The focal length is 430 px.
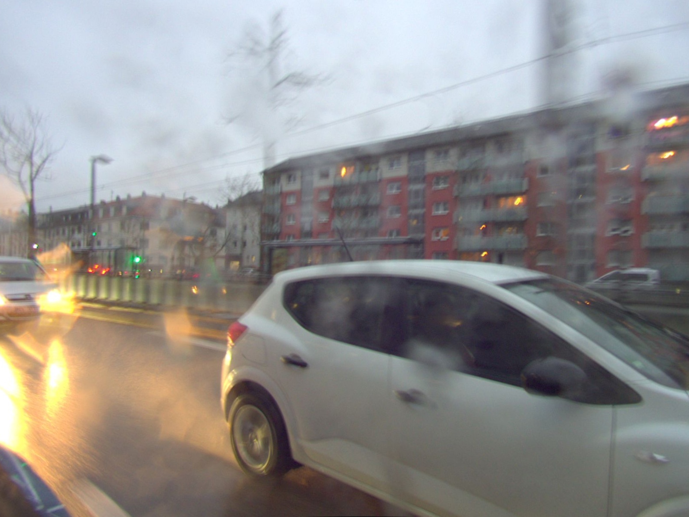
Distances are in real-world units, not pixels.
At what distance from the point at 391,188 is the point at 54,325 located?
42779mm

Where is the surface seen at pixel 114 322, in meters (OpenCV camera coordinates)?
(-5.47, 1.47, 10.49)

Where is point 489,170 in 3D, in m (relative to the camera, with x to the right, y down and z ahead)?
(14.17, -8.35, 41.29)

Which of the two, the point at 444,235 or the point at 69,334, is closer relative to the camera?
the point at 69,334

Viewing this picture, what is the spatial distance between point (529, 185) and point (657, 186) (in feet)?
32.1

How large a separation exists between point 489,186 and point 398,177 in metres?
10.6

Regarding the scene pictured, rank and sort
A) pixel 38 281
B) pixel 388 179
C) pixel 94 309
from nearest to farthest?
pixel 38 281
pixel 94 309
pixel 388 179

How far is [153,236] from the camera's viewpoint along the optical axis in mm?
79283

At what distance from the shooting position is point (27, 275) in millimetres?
10820

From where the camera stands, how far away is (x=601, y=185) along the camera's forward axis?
116 feet

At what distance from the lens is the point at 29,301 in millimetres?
10746

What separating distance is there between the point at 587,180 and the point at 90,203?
4255 cm

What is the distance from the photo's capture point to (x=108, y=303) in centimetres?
1276

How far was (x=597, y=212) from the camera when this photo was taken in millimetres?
35631

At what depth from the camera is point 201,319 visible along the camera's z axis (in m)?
9.70

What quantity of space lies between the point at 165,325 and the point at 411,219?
128 feet

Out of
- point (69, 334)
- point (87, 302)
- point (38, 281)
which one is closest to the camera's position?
point (69, 334)

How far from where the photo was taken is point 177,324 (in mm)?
9505

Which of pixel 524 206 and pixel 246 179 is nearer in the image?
pixel 246 179

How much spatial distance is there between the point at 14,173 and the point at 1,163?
64cm

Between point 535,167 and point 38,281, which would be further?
point 535,167

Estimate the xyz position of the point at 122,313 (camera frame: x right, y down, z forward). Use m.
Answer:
(-5.64, 1.36, 11.20)

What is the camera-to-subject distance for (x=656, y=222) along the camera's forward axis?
34.0m
